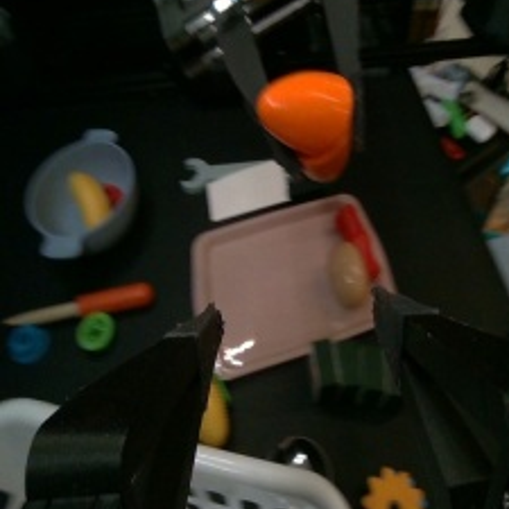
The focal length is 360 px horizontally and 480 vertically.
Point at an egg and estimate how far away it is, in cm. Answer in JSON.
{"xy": [349, 277], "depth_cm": 38.9}
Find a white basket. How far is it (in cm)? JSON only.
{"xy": [234, 501], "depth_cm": 25.3}
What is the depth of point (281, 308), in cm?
40.7
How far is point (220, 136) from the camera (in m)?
0.53
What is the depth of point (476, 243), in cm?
45.7
